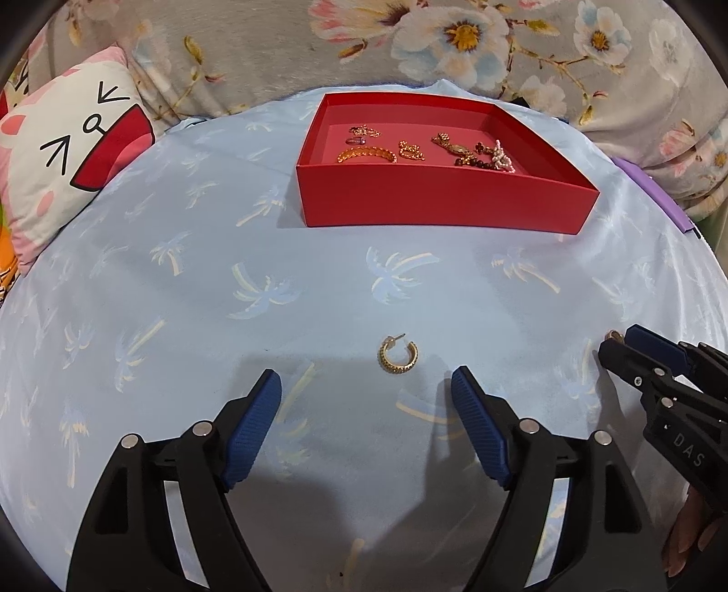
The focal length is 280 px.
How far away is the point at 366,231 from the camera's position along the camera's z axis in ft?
0.624

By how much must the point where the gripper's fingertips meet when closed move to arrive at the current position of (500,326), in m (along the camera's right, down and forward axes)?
(0.075, -0.018, 0.010)

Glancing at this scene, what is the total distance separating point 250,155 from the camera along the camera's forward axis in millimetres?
280

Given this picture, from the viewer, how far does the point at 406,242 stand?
0.600 ft

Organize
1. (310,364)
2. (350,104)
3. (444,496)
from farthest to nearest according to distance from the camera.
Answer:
(350,104)
(310,364)
(444,496)

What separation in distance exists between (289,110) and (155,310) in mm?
364

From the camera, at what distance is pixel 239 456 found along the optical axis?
0.068m

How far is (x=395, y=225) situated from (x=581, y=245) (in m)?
0.169

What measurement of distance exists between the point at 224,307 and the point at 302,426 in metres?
0.083

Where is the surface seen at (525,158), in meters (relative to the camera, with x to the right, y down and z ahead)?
(0.190, -0.162, 0.262)

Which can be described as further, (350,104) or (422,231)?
(350,104)

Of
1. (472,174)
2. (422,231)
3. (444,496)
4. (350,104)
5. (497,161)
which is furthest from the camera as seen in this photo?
(350,104)

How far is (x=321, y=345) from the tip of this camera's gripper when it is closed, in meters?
0.023

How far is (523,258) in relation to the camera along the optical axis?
17.6 centimetres

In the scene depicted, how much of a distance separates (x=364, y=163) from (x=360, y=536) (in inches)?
7.41

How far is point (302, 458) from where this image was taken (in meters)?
0.099

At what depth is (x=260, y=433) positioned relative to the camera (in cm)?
8.7

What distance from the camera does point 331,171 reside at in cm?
15.8

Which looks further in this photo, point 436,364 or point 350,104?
point 350,104

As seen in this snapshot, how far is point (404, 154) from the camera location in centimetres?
27.1

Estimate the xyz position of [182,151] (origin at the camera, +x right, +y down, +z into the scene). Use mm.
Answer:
(-256, -203, 295)

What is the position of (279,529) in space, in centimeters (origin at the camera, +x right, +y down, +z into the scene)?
(-3.4, 9.3, 7.9)

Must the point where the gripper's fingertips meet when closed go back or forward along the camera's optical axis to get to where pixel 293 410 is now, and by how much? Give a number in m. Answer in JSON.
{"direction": "back", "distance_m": 0.018}

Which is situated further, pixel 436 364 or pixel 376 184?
pixel 376 184

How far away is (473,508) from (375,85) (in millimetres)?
570

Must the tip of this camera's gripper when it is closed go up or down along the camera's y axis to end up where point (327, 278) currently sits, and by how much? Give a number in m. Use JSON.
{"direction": "up", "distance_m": 0.045}

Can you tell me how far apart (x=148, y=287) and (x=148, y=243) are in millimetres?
61
